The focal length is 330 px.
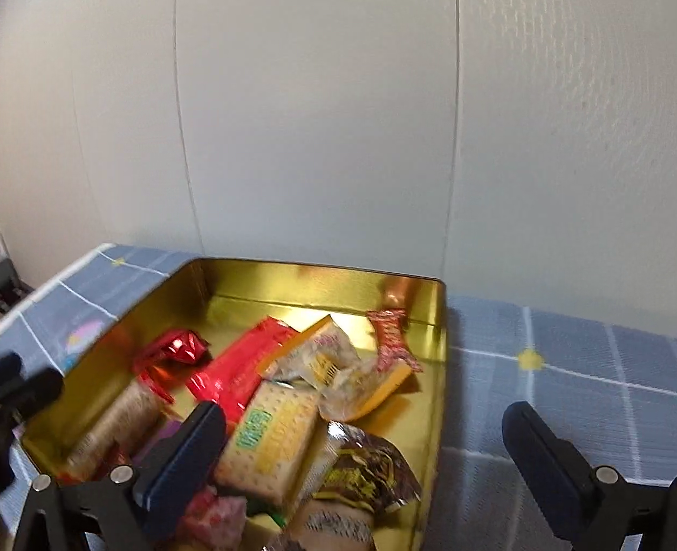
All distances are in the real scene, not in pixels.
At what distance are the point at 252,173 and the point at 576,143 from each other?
399 millimetres

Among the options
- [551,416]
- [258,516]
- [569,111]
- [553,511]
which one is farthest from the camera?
[569,111]

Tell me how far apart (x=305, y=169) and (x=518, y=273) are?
289 mm

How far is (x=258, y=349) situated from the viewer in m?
0.266

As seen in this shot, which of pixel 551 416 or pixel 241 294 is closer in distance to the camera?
pixel 551 416

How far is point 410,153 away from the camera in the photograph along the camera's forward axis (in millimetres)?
341

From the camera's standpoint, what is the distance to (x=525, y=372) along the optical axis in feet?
0.785

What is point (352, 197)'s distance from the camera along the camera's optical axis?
1.292 ft

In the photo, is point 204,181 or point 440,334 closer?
point 440,334

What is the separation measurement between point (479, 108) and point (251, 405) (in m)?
0.340

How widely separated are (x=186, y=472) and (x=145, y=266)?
502 millimetres

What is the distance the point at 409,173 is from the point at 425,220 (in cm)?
5.9

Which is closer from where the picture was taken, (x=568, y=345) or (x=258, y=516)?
(x=258, y=516)

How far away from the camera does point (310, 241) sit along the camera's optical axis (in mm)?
448

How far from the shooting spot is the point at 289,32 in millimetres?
320

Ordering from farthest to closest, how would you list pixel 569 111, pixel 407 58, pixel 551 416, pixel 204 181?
pixel 204 181 → pixel 407 58 → pixel 569 111 → pixel 551 416

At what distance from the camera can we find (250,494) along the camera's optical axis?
158 mm

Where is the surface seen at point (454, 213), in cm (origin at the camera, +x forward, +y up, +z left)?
(35.2, 7.2, -12.9)

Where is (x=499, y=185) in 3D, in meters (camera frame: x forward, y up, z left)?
(0.316, 0.100, -0.169)

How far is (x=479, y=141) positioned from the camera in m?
0.304

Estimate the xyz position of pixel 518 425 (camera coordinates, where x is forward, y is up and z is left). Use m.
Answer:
(0.083, -0.045, -0.055)

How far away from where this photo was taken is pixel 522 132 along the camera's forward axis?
278mm

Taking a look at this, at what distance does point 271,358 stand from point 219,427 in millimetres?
158
